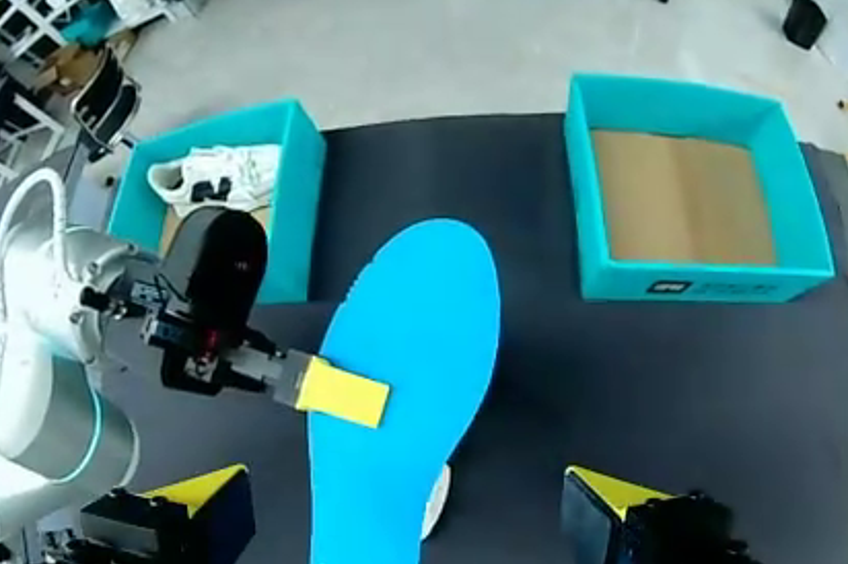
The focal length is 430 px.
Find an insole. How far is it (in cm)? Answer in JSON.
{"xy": [414, 326], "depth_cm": 21.9}
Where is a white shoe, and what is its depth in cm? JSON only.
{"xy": [237, 175], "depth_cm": 65.7}
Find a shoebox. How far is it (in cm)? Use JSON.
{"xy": [694, 192], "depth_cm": 56.3}
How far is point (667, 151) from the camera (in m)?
0.586
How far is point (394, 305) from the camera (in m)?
0.224
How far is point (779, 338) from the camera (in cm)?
49.1
